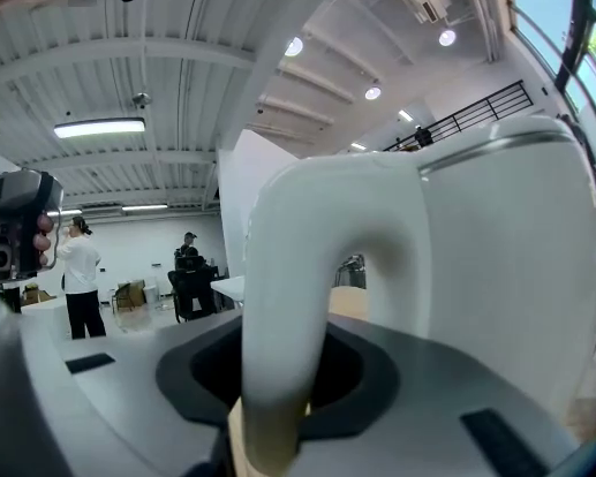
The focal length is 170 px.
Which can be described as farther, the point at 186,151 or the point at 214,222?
the point at 214,222

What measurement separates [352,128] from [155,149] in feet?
21.636

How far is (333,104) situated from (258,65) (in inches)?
219.83

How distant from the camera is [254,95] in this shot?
1.427m

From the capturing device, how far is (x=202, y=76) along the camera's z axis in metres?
1.207

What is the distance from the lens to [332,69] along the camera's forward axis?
3.744 m

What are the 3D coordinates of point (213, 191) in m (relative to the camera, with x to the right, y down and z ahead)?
(-1.966, -1.081, 3.695)

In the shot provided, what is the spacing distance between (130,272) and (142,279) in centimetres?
39.5

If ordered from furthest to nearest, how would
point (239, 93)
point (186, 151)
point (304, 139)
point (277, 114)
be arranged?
point (304, 139), point (277, 114), point (186, 151), point (239, 93)

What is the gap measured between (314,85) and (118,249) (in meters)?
7.713

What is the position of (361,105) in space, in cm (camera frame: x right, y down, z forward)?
(244.0, -477.0, 521.1)

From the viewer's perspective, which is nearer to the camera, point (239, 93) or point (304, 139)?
point (239, 93)

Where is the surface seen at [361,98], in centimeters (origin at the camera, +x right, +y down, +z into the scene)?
(242.7, -496.4, 504.8)

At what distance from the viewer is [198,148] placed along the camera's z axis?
7.830 feet

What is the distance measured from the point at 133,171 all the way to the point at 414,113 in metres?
8.088

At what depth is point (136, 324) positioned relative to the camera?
252.5 cm

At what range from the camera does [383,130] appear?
18.690 feet

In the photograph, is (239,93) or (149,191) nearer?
(239,93)

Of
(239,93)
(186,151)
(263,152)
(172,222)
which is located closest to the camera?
(239,93)

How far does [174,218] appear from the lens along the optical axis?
171.21 inches

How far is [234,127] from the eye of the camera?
186.0 cm

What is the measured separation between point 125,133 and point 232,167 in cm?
171.8

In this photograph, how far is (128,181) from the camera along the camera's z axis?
263.1 centimetres
